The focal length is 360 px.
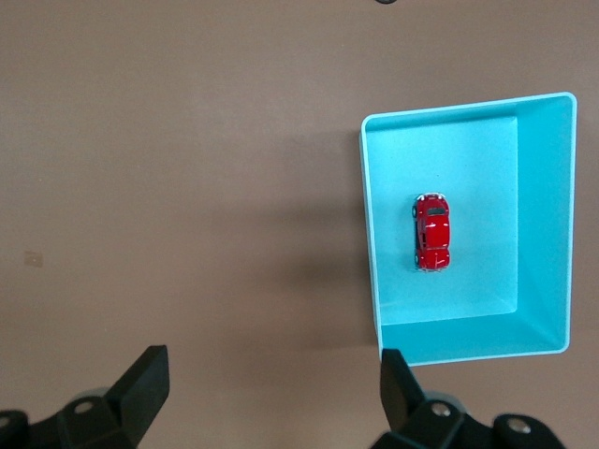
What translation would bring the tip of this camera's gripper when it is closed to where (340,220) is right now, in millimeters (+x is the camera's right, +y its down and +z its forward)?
(67, -68, 373)

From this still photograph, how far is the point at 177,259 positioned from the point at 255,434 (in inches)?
12.89

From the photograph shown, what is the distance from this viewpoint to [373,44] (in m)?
0.490

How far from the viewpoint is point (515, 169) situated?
0.513 metres

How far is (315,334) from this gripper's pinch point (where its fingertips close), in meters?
0.424

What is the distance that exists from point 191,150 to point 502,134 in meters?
0.442

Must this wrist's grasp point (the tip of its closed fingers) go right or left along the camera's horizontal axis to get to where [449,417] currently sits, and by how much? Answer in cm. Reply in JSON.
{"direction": "right", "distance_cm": 5.2}

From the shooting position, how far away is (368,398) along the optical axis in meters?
0.590

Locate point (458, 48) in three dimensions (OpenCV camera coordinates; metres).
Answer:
(0.212, -0.242, 0.487)

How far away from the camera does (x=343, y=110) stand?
1.666ft

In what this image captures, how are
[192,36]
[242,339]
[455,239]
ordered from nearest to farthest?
[192,36]
[455,239]
[242,339]

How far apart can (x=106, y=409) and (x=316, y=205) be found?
0.441 m

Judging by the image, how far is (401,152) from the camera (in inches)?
20.21

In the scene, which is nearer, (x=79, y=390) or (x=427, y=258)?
(x=427, y=258)

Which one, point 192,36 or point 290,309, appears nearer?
point 192,36

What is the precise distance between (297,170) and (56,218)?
375 millimetres

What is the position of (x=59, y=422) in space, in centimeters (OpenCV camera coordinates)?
(-6.8, 5.5, 10.1)

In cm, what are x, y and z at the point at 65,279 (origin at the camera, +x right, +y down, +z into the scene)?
(-37.3, 8.4, 56.7)

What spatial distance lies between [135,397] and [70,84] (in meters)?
0.544

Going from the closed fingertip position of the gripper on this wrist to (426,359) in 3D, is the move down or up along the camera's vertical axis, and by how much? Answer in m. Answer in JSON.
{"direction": "down", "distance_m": 0.116}

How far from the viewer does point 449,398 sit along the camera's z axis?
585 mm

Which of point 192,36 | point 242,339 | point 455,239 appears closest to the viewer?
point 192,36

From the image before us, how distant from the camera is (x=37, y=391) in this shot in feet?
1.992

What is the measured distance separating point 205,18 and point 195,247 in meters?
0.324

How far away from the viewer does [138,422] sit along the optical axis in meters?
0.122

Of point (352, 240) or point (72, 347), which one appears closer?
point (352, 240)

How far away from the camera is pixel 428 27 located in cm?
48.4
